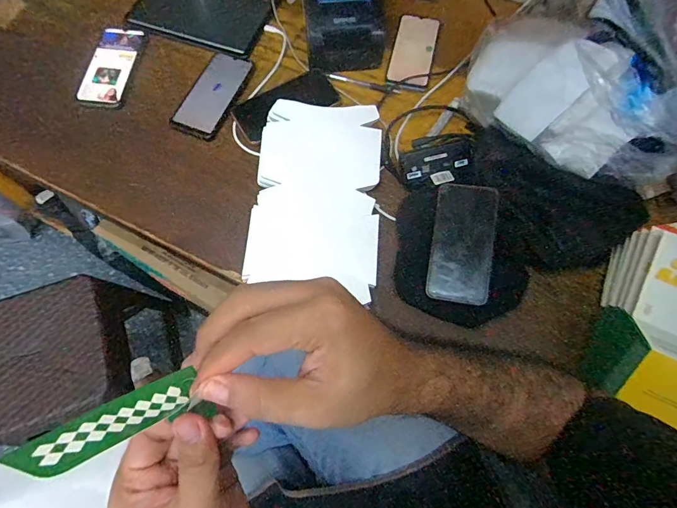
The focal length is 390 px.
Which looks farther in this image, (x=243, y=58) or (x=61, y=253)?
(x=61, y=253)

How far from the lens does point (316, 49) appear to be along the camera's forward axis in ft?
2.117

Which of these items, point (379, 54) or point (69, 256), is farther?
point (69, 256)

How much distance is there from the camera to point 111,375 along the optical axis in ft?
2.598

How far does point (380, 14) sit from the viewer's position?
0.634 meters

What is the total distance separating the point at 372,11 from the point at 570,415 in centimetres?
61.5

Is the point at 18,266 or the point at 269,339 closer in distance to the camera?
the point at 269,339

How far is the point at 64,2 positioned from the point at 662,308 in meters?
1.046

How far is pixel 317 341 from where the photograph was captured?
8.86 inches

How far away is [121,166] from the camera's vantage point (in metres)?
0.615

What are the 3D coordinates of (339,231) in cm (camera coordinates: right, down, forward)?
(0.1, -3.2, 56.0)

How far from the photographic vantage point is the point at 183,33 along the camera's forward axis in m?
0.723

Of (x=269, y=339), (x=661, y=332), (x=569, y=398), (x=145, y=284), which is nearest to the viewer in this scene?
(x=269, y=339)

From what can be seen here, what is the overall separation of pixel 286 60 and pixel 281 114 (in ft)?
0.442

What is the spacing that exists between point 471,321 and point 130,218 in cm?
51.4

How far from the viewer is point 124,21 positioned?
2.290 ft

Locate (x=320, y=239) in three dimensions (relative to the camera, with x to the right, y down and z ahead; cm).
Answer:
(-2.7, -2.0, 55.9)

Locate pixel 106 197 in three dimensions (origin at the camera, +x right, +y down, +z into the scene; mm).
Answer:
(-358, -87, 598)

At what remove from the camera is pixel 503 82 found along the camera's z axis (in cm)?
53.0

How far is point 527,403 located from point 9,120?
2.775ft

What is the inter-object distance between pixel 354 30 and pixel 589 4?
0.324m

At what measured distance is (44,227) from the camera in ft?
4.341

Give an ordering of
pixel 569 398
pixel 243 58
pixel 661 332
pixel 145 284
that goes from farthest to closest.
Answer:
1. pixel 145 284
2. pixel 243 58
3. pixel 661 332
4. pixel 569 398
